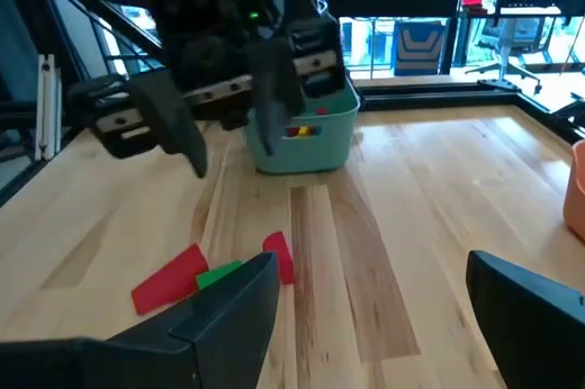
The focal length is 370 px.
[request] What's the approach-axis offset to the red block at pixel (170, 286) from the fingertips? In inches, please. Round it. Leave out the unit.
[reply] 6
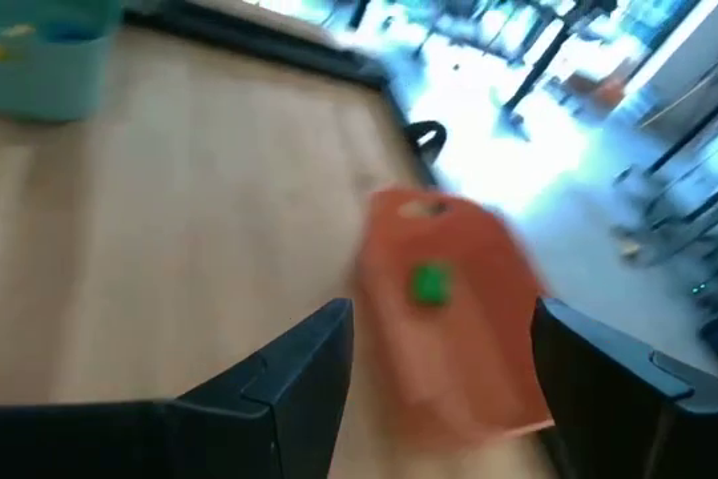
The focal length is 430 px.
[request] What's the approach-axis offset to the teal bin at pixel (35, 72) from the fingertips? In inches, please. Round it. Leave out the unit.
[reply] 9
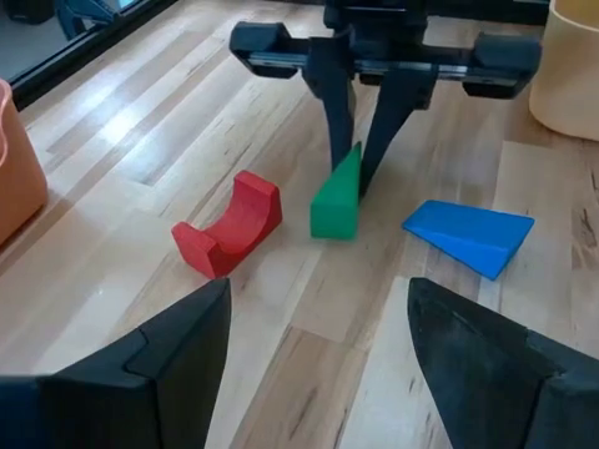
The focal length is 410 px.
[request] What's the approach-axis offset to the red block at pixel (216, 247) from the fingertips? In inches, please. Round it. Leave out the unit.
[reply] 4
